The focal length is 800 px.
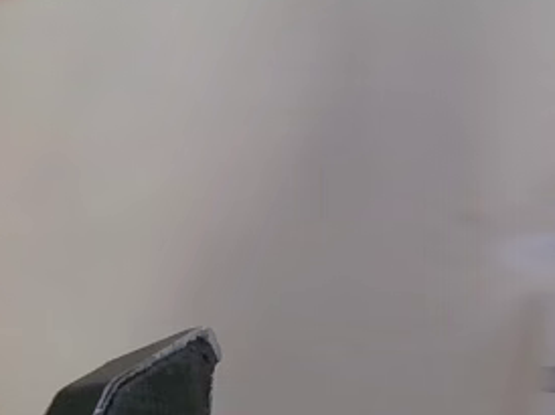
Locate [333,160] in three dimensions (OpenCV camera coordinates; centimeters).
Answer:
(1.2, -0.9, 16.6)

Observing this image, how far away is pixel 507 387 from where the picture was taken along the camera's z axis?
139 millimetres

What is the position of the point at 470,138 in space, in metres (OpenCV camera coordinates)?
(0.039, -0.014, 0.160)

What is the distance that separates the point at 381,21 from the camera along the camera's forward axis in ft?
0.570

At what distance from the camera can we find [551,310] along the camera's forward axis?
14.2 cm

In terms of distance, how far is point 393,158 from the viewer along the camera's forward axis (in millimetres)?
163

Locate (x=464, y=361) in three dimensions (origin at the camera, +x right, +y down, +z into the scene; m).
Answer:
(0.034, 0.028, 0.143)

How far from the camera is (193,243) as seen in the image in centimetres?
16.6

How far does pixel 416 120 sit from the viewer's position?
16.5 cm

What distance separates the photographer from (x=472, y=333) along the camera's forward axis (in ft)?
0.474

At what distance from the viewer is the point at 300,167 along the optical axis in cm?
16.7

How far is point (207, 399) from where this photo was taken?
4.01 inches

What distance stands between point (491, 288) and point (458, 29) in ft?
0.189
